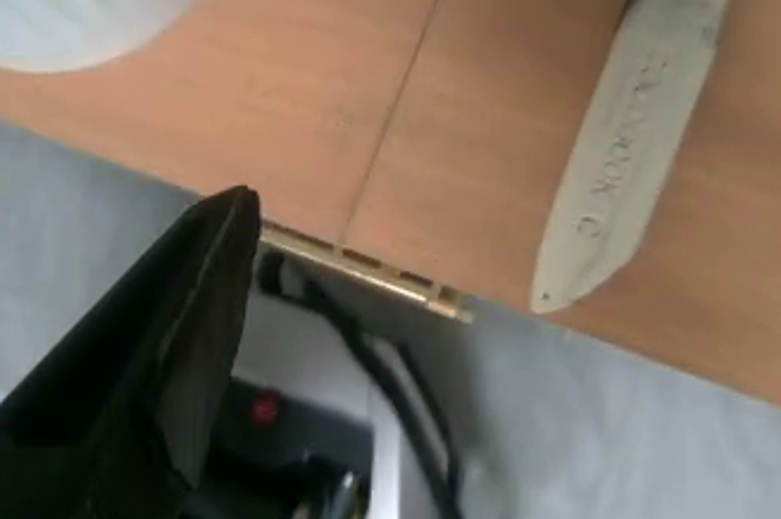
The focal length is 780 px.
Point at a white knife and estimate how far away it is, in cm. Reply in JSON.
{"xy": [660, 55], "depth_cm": 34.8}
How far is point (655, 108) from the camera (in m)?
0.346
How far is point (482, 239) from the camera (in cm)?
35.3
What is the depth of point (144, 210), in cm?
120.0
